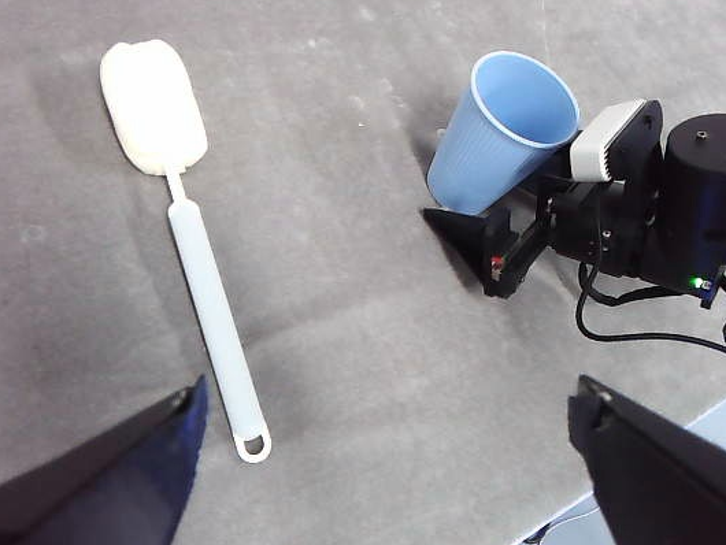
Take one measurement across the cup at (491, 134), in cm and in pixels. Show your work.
Actual size: about 7.1 cm
Edge pixels: (451, 116), (546, 160)
Apparent size = sqrt((546 - 451)^2 + (160 - 116)^2) = 105 px
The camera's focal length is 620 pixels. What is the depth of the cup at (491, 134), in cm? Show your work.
Distance from the camera = focal length * actual size / apparent size = 620 * 7.1 / 105 = 41.9 cm
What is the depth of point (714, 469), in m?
0.091
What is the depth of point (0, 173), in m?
0.384
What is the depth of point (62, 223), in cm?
38.1
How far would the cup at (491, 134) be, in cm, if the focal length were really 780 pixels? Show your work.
Distance from the camera = focal length * actual size / apparent size = 780 * 7.1 / 105 = 52.7 cm
